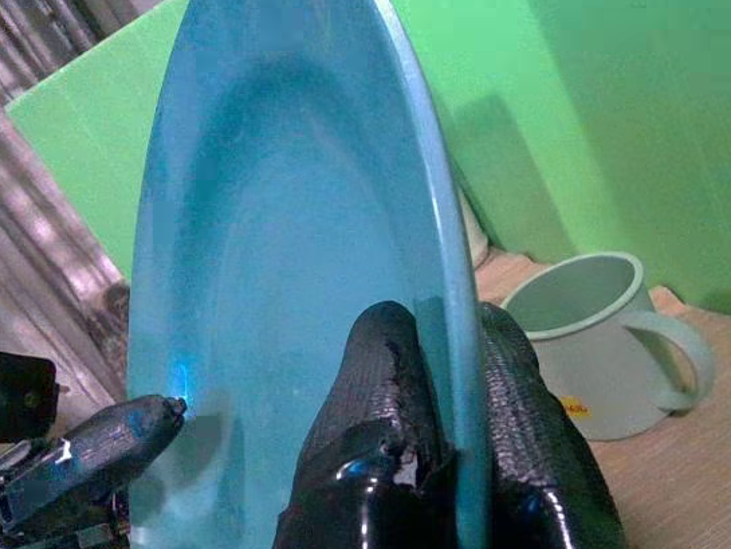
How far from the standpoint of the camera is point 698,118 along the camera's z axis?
0.869ft

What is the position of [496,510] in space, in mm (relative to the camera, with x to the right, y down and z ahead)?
(15, 27, 60)

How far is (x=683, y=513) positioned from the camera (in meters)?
0.241

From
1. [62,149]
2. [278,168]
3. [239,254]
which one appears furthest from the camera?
[62,149]

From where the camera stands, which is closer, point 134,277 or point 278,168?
point 278,168

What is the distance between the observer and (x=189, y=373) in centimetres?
22.0

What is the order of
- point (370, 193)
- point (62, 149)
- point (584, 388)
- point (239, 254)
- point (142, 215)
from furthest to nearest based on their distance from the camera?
point (62, 149), point (584, 388), point (142, 215), point (239, 254), point (370, 193)

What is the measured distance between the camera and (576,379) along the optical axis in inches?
10.95

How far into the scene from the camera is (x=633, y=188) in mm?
344

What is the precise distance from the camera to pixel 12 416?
0.256 metres

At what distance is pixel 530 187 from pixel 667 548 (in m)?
0.311

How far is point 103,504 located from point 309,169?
0.183 metres

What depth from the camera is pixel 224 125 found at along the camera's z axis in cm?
17.4

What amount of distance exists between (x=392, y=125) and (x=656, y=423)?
0.281 m

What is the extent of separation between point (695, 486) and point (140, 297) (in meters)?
0.269

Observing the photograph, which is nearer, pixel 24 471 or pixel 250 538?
pixel 250 538

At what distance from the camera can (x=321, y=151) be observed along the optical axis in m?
0.132

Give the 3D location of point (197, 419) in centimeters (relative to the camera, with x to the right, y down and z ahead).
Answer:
(-6.5, 5.7, 21.3)

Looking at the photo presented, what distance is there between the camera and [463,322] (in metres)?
0.063

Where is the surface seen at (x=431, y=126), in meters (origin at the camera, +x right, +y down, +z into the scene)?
(0.008, -0.018, 0.067)

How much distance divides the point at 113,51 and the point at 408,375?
0.715 m

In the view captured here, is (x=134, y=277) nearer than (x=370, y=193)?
No

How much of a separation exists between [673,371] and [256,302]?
0.755ft
